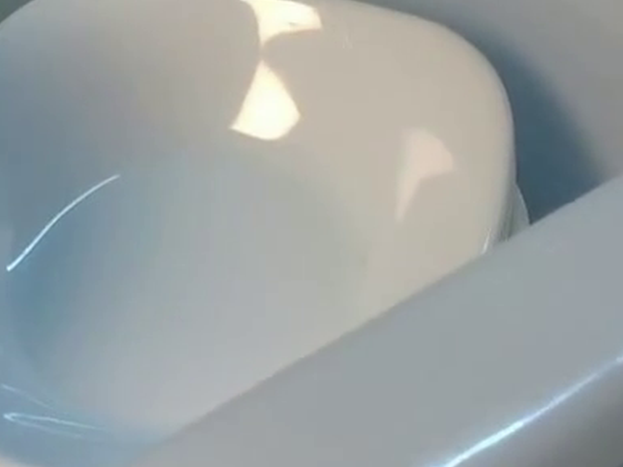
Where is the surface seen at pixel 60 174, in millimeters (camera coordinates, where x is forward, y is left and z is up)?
(331, 58, 14)

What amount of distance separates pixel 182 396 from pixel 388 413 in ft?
0.424

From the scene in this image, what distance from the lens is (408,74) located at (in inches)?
12.33

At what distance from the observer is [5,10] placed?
44.3cm

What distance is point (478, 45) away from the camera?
1.073 ft

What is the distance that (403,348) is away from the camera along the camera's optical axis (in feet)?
0.594

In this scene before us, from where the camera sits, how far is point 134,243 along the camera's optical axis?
0.326 m

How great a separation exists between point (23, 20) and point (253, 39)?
0.054 metres

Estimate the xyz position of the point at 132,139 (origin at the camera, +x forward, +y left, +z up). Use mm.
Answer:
(337, 42, 22)

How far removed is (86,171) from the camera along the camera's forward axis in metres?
0.334

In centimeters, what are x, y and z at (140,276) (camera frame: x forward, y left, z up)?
(32.0, 3.8, -0.9)

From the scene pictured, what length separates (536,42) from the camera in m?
0.306

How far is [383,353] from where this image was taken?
0.181 m

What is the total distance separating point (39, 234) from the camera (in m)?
0.325
